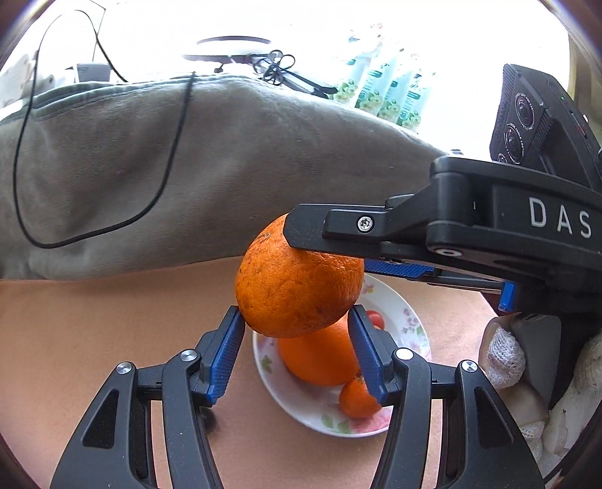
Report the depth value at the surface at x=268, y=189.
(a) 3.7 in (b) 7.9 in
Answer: (b)
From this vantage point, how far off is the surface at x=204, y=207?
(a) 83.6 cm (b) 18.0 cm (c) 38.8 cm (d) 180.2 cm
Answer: (b)
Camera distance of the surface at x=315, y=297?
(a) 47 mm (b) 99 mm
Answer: (b)
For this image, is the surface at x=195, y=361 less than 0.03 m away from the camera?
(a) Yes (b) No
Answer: (b)
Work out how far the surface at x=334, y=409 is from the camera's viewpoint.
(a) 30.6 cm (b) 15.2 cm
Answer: (b)
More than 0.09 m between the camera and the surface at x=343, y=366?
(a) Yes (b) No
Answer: (a)
